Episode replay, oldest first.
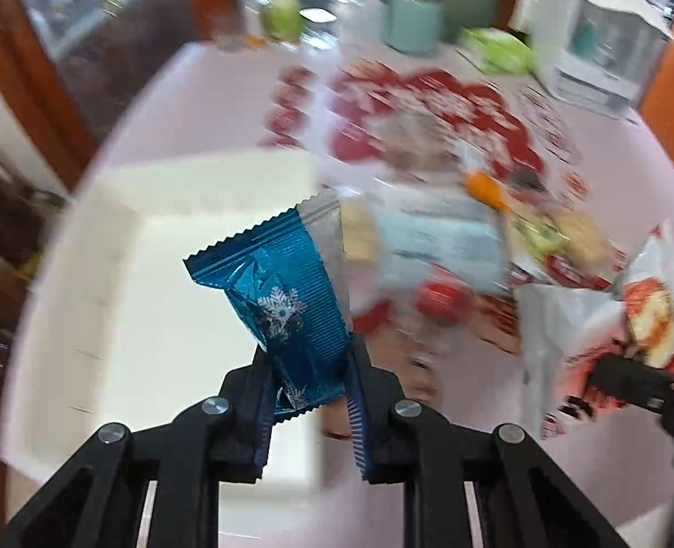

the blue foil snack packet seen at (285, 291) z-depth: 0.100 m.
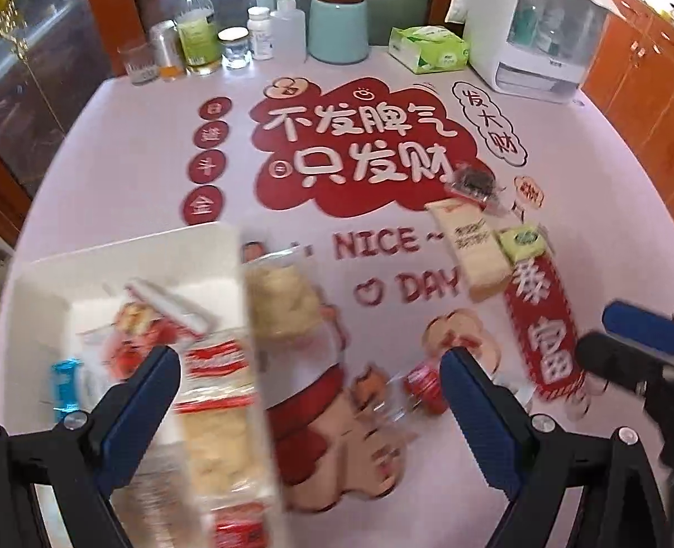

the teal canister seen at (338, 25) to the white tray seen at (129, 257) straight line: 0.497 m.
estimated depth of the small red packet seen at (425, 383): 0.274 m.
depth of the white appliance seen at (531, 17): 0.398 m.
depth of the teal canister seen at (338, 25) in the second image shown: 0.475 m.
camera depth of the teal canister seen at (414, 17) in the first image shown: 0.489 m.
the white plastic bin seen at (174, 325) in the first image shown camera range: 0.306 m.
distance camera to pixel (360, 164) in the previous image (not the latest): 0.410 m.
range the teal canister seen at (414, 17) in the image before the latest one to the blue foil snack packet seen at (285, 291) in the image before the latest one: 0.631 m.
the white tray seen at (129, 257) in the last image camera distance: 0.272 m.
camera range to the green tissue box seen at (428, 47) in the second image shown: 0.500 m.
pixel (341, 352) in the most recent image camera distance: 0.316 m.
